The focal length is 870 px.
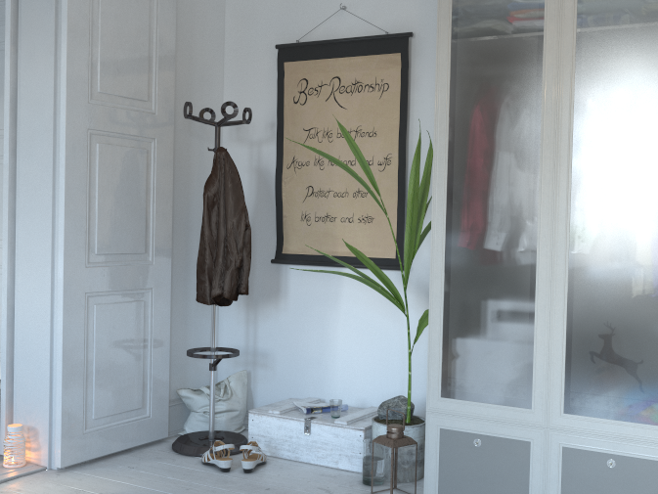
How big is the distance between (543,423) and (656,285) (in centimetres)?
228

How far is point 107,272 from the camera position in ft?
13.1

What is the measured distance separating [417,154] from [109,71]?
56.9 inches

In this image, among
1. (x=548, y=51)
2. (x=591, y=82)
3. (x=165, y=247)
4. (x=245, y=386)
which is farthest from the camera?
(x=591, y=82)

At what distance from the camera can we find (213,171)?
4133 mm

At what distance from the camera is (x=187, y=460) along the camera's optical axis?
402 cm

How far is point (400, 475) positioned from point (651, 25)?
11.6 ft

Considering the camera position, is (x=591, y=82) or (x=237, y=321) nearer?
(x=237, y=321)

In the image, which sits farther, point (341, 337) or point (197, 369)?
point (197, 369)

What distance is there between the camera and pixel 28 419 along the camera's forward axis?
3.92 meters

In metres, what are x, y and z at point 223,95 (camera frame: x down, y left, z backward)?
(-0.82, 0.57, -4.76)

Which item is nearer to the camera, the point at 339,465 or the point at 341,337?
the point at 339,465

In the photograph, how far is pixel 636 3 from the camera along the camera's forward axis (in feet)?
18.3

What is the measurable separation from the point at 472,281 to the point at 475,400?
2.76 feet

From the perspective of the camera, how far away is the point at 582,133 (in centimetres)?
561

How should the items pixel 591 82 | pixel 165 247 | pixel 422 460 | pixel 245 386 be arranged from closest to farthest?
1. pixel 422 460
2. pixel 165 247
3. pixel 245 386
4. pixel 591 82

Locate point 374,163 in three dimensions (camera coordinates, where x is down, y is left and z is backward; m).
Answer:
(-0.41, -0.23, -4.22)

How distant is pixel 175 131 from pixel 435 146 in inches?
66.2

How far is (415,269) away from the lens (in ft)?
13.6

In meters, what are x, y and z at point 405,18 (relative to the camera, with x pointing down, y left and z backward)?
(-1.10, -0.37, -4.16)

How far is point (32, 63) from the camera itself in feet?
12.7

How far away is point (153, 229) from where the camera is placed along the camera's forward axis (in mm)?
4221

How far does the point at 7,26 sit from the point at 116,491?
81.9 inches
